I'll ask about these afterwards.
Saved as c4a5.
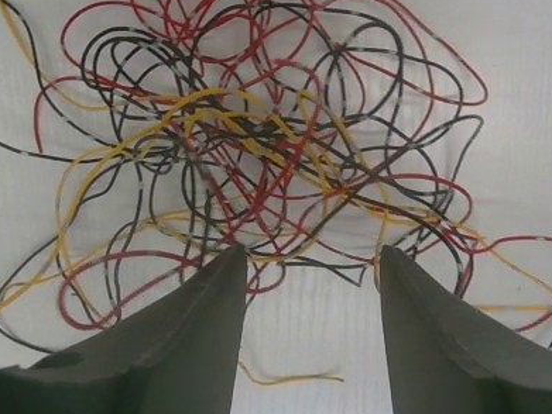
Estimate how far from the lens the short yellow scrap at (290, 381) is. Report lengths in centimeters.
around 28.5 centimeters
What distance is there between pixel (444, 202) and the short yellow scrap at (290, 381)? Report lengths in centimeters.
around 11.9 centimeters
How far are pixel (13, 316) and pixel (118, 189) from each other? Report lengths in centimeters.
around 8.2 centimeters
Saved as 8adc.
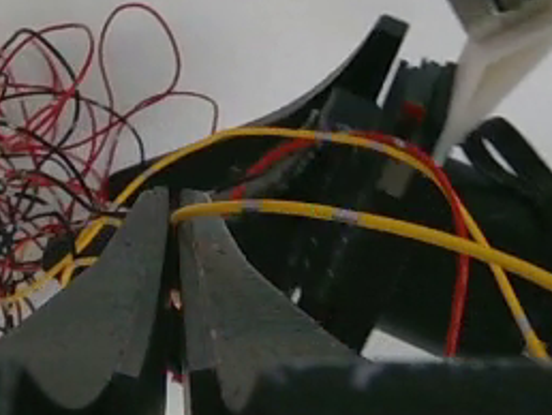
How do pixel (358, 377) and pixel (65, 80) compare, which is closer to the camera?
pixel (358, 377)
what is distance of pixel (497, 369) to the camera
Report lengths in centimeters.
around 3.5 centimeters
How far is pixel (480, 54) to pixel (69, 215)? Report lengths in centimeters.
around 20.1 centimeters
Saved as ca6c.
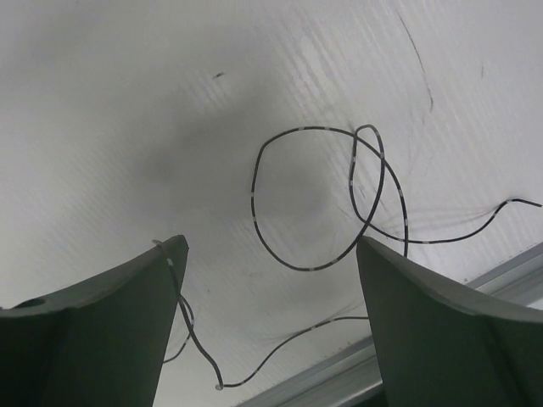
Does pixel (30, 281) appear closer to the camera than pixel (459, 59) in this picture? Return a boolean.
false
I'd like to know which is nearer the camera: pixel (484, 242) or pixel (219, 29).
pixel (219, 29)
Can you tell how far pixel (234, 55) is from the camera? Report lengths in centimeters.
around 16.2 centimeters
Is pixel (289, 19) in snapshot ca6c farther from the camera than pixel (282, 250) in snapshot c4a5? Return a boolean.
false
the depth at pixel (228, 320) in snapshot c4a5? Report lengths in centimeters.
around 12.8 centimeters
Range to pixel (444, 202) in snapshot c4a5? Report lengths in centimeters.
around 26.2 centimeters
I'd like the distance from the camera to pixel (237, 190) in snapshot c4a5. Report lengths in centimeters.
around 26.4 centimeters
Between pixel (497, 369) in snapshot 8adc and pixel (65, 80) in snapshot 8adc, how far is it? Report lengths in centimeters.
around 34.5 centimeters
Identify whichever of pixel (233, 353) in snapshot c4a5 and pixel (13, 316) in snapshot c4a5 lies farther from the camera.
pixel (13, 316) in snapshot c4a5
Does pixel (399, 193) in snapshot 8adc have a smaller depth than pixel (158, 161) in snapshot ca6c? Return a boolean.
false
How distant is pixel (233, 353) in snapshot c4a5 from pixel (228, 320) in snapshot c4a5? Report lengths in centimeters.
around 1.5 centimeters
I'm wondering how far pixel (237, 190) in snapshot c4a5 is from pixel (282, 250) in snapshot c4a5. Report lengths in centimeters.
around 3.6 centimeters
